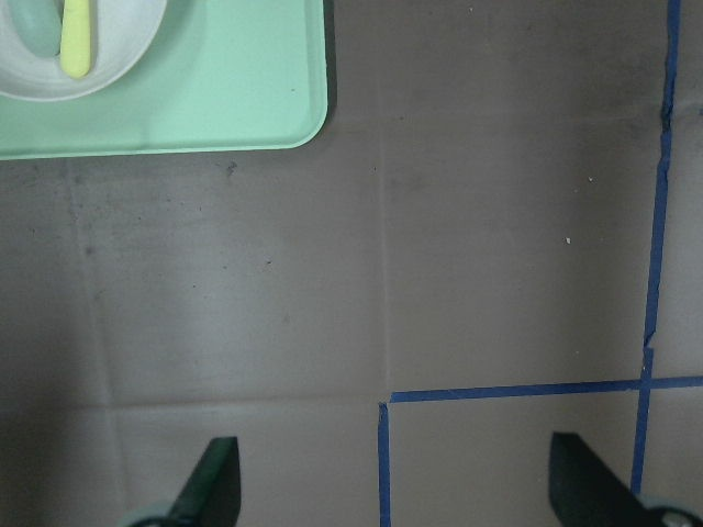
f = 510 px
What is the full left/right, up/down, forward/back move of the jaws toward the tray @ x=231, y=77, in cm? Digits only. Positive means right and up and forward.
[-10.9, 17.8, 25.1]

